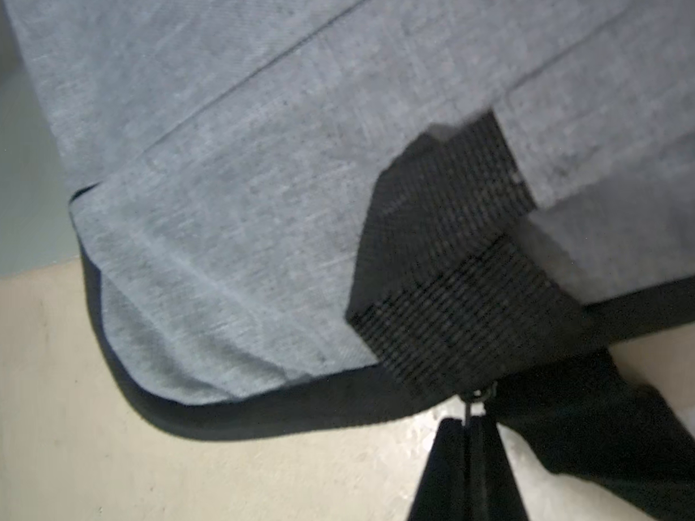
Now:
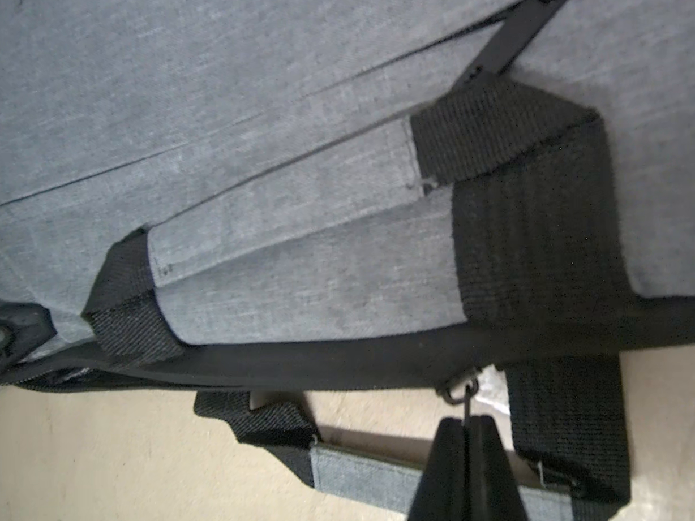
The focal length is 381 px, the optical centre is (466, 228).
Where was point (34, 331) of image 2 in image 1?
moved
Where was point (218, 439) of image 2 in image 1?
hidden
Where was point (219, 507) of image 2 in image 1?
[260, 480]
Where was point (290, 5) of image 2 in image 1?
out of view
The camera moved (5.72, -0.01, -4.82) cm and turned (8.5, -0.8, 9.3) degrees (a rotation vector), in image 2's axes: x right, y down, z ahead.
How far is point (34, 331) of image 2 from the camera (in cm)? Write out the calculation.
Same point in image 1: it moved, so can't triangulate
Depth by eye ~ 17.6 cm
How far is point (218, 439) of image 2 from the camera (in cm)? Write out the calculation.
Same point in image 1: hidden, so can't triangulate
Depth by eye ~ 18.3 cm
